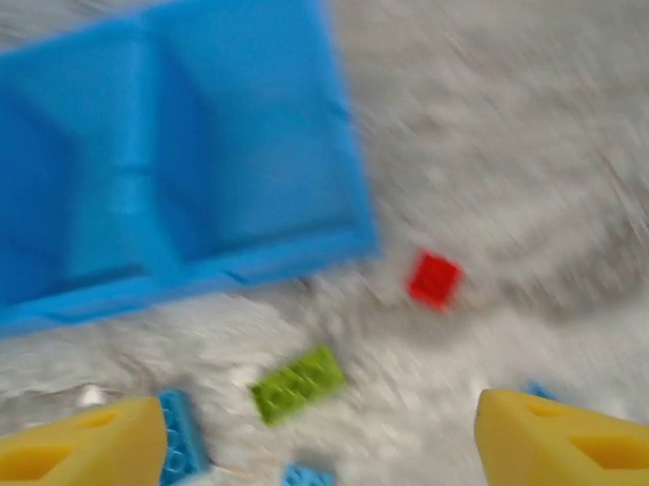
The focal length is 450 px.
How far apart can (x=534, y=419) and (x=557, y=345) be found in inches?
10.52

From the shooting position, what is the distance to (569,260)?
0.330 m

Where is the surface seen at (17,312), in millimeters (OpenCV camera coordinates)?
(-239, 54, 338)

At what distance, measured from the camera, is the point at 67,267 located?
0.410 m

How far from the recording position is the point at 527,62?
41.0cm

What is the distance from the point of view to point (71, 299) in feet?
1.098

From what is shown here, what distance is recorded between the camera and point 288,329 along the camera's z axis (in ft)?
1.149

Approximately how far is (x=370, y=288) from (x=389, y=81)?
0.688 feet

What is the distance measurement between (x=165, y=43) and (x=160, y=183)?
149 millimetres

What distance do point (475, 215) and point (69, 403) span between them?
366 mm

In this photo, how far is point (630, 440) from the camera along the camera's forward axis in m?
0.070

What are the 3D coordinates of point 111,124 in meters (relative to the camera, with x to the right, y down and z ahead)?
(-0.224, -0.125, 0.463)

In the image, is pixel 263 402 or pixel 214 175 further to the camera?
pixel 214 175

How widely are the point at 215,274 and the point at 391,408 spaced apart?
0.514 feet

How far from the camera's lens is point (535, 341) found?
12.27 inches

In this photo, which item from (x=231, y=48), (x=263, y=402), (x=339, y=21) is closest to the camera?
(x=263, y=402)

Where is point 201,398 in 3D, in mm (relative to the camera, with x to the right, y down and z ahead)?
(-95, 120, 340)

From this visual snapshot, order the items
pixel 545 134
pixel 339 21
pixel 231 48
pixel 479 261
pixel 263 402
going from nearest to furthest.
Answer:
pixel 263 402 → pixel 479 261 → pixel 545 134 → pixel 231 48 → pixel 339 21

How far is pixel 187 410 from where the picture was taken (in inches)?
12.87

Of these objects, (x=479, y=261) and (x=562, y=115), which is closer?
(x=479, y=261)

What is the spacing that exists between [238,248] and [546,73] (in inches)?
12.41

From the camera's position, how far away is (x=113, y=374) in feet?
1.189
